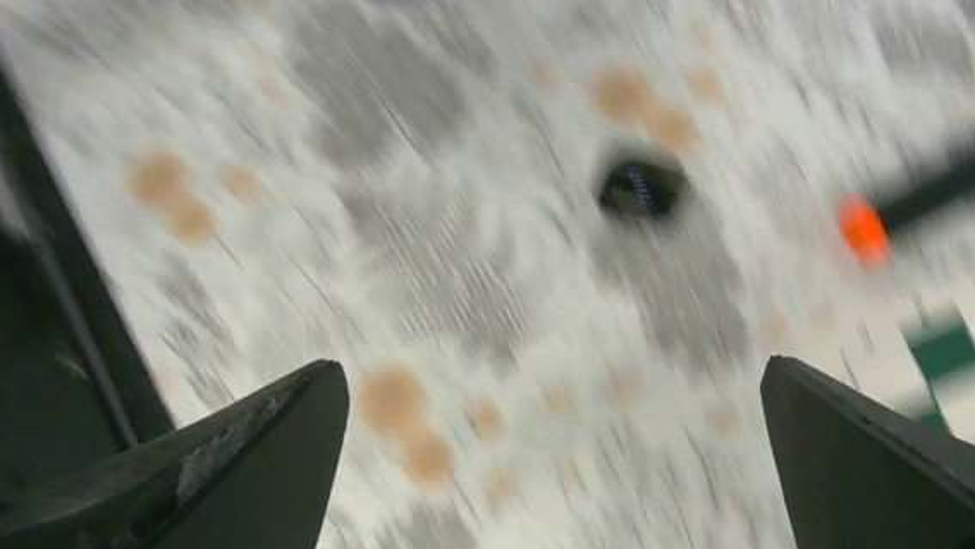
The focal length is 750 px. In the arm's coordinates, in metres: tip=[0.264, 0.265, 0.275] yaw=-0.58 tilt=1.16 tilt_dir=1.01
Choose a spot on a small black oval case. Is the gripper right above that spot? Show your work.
Small black oval case: pixel (643, 188)
Where the gripper would land: (580, 456)
Gap right in the image ~ 0.039 m
Gap up in the image ~ 0.152 m
Image right, in the arm's axes = (cos(yaw), sin(yaw)) = (cos(-0.58), sin(-0.58)) = (0.836, -0.548)
Image up, in the arm's axes = (-sin(yaw), cos(yaw)) = (0.548, 0.836)
Move = gap right * image right + gap up * image up = 0.039 * (0.836, -0.548) + 0.152 * (0.548, 0.836) = (0.116, 0.106) m
New position = tip + move = (0.264, 0.265) + (0.116, 0.106) = (0.380, 0.371) m
Distance to move = sqrt(0.116**2 + 0.106**2) = 0.157 m
Lined up (within 0.02 m)? 0.157 >= 0.02, so no
